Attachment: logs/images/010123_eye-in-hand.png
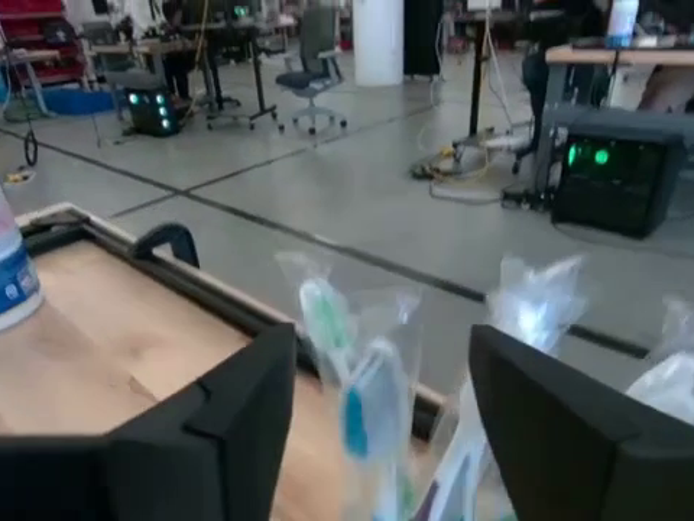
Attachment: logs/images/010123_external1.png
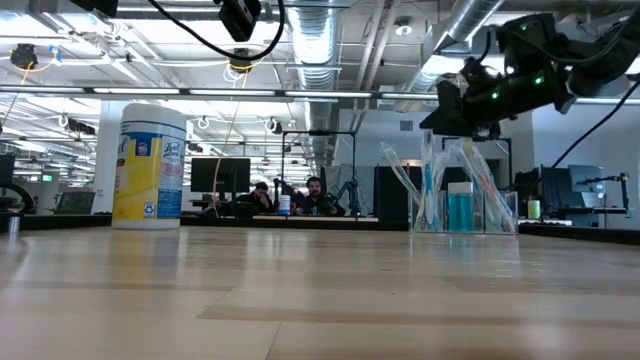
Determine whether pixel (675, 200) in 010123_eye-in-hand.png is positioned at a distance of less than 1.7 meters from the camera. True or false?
False

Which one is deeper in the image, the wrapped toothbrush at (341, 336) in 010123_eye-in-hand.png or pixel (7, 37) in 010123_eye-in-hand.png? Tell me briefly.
It's pixel (7, 37) in 010123_eye-in-hand.png.

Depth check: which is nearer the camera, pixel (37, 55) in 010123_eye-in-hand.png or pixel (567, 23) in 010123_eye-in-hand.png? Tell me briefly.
Pixel (567, 23) in 010123_eye-in-hand.png, by the look of it.

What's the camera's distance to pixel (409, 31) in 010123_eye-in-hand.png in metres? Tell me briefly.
About 6.03 meters.

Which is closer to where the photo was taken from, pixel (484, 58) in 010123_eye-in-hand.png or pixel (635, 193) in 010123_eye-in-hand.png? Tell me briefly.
That would be pixel (635, 193) in 010123_eye-in-hand.png.

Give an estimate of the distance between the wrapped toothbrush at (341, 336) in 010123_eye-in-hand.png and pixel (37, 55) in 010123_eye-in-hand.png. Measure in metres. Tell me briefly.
It comes to 6.49 meters.

